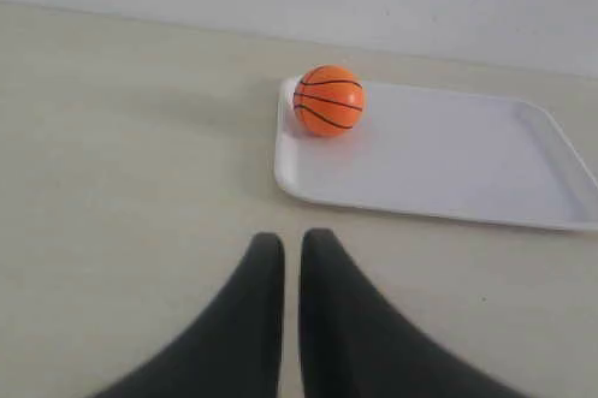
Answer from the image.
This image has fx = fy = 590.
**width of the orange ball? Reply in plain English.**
About 58 mm.

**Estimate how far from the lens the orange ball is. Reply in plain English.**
Its depth is about 479 mm.

